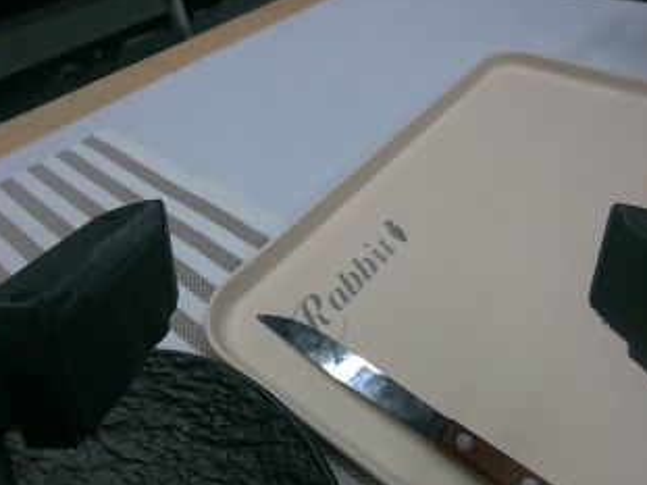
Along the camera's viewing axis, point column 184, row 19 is 1.954 m out.
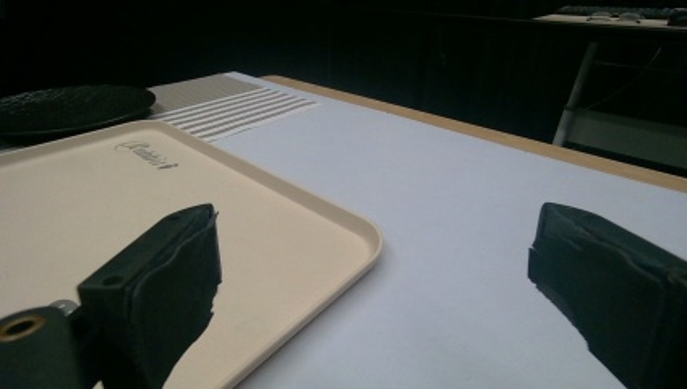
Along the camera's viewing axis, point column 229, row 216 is 0.289 m out.
